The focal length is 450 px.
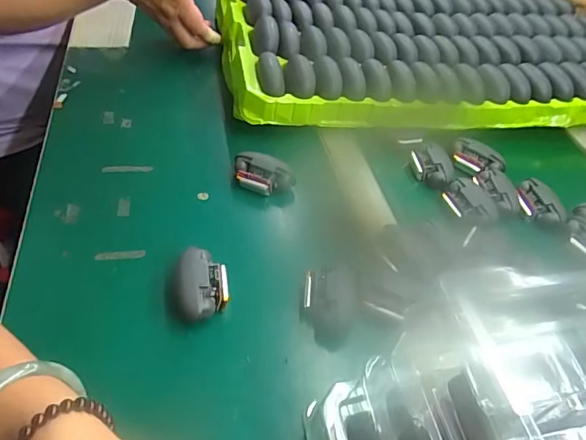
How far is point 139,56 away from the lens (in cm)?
62.6

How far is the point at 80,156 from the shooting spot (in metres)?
0.46

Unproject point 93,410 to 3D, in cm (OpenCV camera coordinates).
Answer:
(-9.4, 9.0, 21.1)

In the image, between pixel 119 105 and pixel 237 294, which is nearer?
pixel 237 294

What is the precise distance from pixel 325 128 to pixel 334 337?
253 millimetres

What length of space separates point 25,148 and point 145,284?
0.46 meters

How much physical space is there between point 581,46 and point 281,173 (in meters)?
0.50

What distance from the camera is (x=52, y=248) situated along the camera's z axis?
1.238 feet

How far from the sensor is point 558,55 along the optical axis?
1.953 ft

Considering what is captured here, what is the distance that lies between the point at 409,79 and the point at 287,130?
16.9 centimetres

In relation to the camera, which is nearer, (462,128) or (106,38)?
(462,128)

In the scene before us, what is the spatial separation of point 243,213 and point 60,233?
0.16m

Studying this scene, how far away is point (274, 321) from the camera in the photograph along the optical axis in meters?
0.35

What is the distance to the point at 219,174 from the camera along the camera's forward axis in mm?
463

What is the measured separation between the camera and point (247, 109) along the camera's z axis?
0.49 metres

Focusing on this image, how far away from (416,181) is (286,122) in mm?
159

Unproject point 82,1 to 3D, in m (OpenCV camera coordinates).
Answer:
(-0.251, -0.261, 0.532)

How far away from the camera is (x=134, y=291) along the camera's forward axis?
356mm

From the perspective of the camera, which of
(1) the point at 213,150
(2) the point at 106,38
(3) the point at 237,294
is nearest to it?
(3) the point at 237,294

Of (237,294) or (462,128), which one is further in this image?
(462,128)

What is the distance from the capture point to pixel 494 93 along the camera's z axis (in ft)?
1.76

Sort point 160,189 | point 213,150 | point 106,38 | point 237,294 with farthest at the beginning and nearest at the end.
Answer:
point 106,38 > point 213,150 > point 160,189 > point 237,294

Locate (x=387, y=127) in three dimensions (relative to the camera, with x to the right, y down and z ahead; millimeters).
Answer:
(110, -108, 520)
